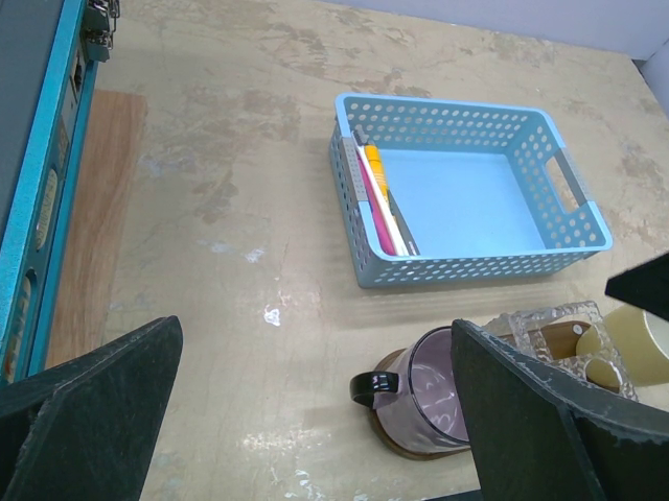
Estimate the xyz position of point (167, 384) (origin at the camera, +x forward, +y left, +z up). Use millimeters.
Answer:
(136, 50, -41)

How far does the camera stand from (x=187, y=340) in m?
0.412

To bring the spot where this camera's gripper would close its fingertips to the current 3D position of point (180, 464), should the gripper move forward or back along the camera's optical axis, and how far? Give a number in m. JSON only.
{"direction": "forward", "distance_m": 0.216}

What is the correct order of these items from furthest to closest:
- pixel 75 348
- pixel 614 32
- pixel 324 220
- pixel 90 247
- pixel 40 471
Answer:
pixel 614 32, pixel 324 220, pixel 90 247, pixel 75 348, pixel 40 471

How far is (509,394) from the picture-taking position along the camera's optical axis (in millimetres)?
97

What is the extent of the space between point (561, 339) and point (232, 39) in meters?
0.563

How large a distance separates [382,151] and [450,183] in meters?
0.098

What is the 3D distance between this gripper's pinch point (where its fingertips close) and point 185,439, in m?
0.287

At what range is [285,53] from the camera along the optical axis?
632 mm

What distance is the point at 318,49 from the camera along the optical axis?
65.5 cm

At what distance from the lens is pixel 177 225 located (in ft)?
1.518

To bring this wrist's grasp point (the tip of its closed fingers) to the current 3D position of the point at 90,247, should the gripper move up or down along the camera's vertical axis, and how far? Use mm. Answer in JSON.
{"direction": "up", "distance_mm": 28}

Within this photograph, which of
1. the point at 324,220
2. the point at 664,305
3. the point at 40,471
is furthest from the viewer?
the point at 324,220

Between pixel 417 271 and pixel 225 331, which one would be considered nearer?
pixel 225 331

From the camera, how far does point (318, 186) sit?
1.754 feet

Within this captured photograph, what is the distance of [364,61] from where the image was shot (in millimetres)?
670

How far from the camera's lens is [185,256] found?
0.450 m

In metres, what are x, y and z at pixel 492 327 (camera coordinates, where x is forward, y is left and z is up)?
(0.403, -0.142, -0.069)

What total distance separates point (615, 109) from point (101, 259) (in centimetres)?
84.6

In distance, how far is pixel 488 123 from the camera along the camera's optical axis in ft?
1.912

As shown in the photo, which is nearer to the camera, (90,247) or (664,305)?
(664,305)

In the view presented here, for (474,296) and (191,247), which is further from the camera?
(474,296)

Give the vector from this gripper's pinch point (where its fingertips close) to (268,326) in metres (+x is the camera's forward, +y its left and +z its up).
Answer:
(0.290, 0.058, -0.048)

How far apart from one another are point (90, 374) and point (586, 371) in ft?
1.337

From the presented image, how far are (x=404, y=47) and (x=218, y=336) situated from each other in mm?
542

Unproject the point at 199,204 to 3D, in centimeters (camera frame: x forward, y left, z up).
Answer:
(48.2, 14.5, 5.0)

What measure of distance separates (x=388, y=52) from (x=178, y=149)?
37.3 cm
